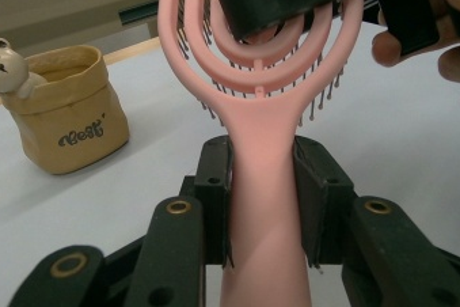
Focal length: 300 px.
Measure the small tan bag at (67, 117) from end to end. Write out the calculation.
Real span ≈ 9.8 cm
Endpoints: (42, 54), (86, 164)
Apparent span = sqrt((86 - 42)^2 + (164 - 54)^2) = 118 px
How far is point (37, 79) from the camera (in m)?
0.198
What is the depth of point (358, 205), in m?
0.067
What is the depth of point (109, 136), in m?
0.242
